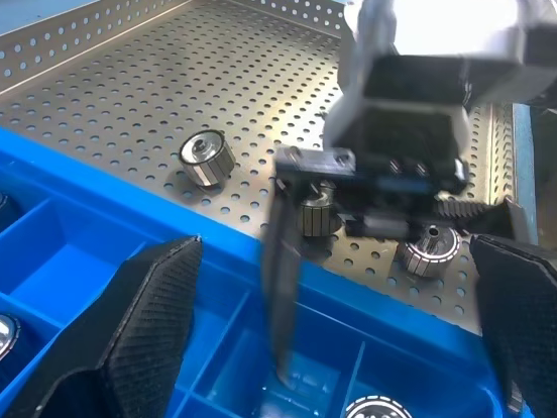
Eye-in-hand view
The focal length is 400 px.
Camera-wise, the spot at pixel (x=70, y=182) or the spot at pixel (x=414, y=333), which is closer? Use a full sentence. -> The nearer to the camera, of the spot at pixel (x=70, y=182) and the spot at pixel (x=414, y=333), is the spot at pixel (x=414, y=333).
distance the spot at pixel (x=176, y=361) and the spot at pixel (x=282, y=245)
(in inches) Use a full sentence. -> In the real scene, the spot at pixel (x=176, y=361) and the spot at pixel (x=282, y=245) are separated by 2.7 inches, point to point.
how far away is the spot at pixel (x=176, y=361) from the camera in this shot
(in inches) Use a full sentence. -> The distance between the camera and the spot at pixel (x=176, y=361) comes out to 3.3 inches.
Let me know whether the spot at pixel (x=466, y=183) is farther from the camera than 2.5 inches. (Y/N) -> Y
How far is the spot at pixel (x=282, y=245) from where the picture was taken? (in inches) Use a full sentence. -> From the lens, the spot at pixel (x=282, y=245) is about 5.8 inches away.
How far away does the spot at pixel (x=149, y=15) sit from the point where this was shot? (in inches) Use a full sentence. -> In camera coordinates, the spot at pixel (x=149, y=15) has a depth of 17.6 inches.
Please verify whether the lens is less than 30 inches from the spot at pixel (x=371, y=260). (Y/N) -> Y
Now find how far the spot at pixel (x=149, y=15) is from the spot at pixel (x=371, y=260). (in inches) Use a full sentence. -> A string stretched from the spot at pixel (x=371, y=260) to the spot at pixel (x=149, y=15) would measure 14.8 inches.
